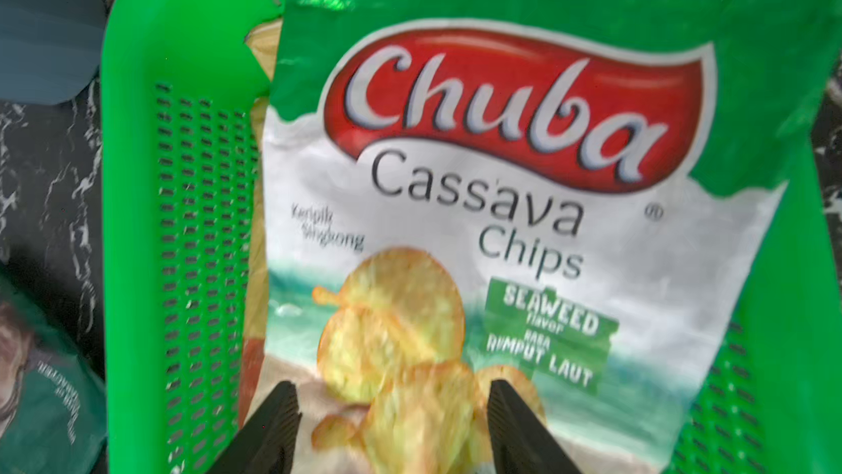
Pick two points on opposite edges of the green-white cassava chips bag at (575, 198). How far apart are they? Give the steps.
Real size ≈ 18.0 cm
Endpoints: (266, 198), (779, 198)
Apparent size = 779 - 266 = 513 px
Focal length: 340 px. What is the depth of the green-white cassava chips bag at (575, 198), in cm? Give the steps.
Depth = focal length · real size / apparent size = 340 · 18.0 / 513 = 11.9 cm
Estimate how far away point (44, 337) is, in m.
0.257
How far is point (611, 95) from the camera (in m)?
0.119
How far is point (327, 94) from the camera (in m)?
0.140
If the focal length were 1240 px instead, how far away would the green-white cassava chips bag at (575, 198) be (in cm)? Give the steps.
Depth = focal length · real size / apparent size = 1240 · 18.0 / 513 = 43.5 cm
